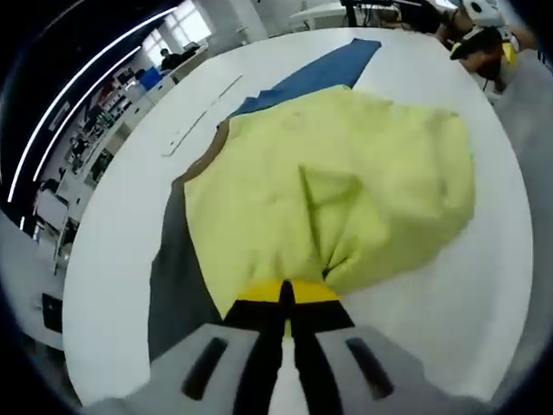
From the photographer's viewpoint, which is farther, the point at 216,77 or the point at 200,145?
the point at 216,77

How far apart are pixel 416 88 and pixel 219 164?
1.020 ft

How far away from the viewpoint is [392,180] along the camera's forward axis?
0.113 meters

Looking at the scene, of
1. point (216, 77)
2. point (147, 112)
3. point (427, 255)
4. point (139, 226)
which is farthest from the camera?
point (147, 112)

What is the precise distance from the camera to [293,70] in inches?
12.62

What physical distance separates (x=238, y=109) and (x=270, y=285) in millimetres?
265

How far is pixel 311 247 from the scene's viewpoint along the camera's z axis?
0.395 ft

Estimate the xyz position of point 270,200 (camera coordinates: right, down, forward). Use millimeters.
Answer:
(-5, -6, 169)

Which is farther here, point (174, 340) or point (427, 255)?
point (174, 340)

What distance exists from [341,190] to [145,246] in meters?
0.269

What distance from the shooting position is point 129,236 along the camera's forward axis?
259mm

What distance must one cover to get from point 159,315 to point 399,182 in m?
0.269

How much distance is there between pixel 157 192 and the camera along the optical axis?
27.8cm

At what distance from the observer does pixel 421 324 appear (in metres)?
0.090

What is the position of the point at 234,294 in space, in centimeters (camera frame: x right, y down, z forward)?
(-3.5, 7.1, 14.4)

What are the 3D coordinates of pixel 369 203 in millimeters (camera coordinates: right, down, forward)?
(60, -2, 114)

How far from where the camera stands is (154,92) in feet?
5.105

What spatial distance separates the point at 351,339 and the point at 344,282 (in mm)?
69

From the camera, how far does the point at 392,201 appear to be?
0.344ft

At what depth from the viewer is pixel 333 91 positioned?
0.219m

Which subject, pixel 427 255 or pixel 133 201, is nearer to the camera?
pixel 427 255

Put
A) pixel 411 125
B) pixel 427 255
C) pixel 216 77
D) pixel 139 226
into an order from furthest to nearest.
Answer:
pixel 216 77 → pixel 139 226 → pixel 411 125 → pixel 427 255

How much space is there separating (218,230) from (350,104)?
199 mm
